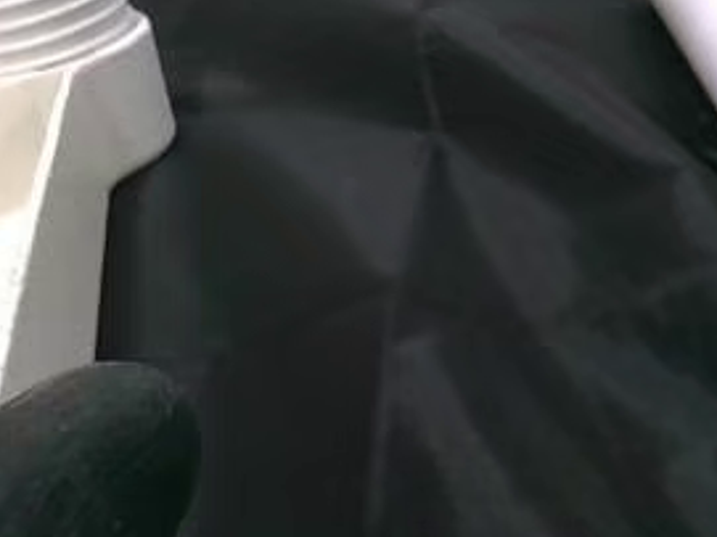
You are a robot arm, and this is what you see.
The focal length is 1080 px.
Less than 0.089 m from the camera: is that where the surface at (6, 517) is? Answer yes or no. Yes.
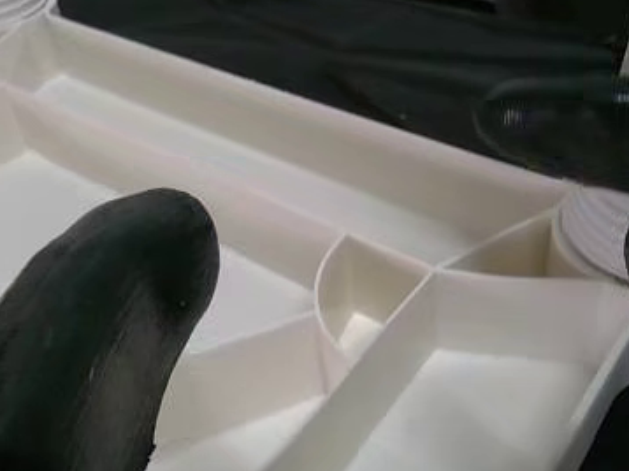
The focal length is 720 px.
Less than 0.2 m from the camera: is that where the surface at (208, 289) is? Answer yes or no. Yes.
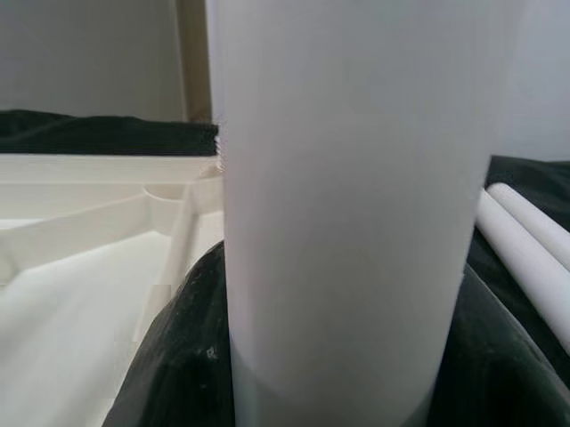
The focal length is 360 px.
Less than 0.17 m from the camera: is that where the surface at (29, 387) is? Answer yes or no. Yes.
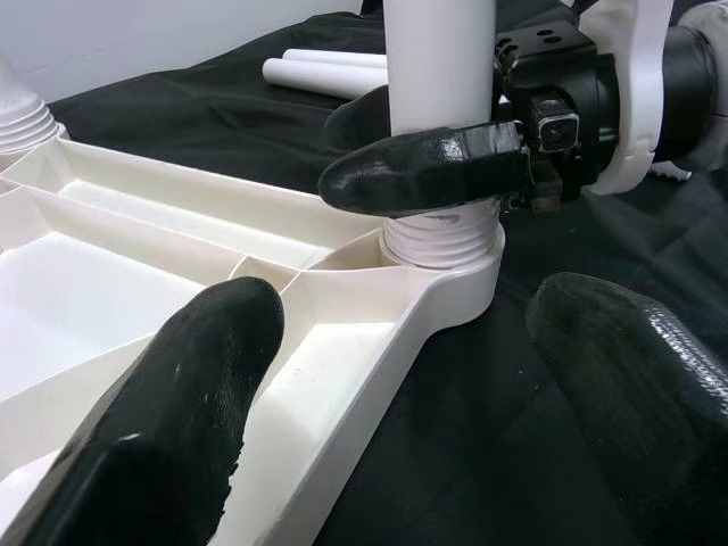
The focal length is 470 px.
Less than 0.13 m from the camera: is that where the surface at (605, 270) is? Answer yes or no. No.
